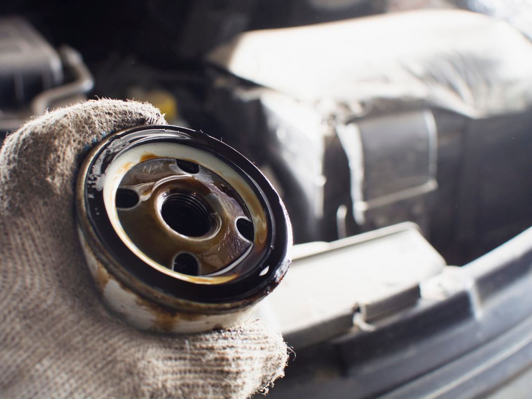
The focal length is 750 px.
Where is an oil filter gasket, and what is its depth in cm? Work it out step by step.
Position in the image: (179, 230)
Endpoints: (88, 155), (262, 296)
Span in the image = √((262 - 88)² + (296 - 155)²) = 224 px
Real span ≈ 7.1 cm
Depth = focal length · real span / span in the image = 750 · 7.1 / 224 = 23.8 cm
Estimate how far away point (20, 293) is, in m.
0.227
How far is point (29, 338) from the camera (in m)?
0.224
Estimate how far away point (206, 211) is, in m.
0.250
